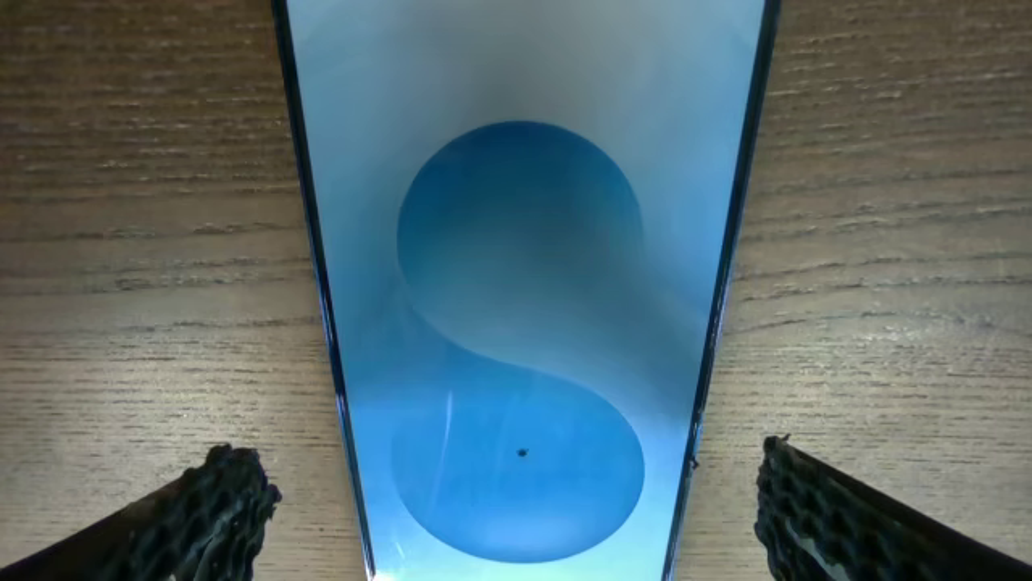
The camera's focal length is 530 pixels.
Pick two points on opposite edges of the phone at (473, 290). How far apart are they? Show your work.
Physical span ≈ 8.0 cm
Edge pixels: (320, 290), (726, 290)
Apparent span = 726 - 320 = 406 px
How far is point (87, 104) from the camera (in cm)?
9.4
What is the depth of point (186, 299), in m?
0.110
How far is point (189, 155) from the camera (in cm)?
9.8
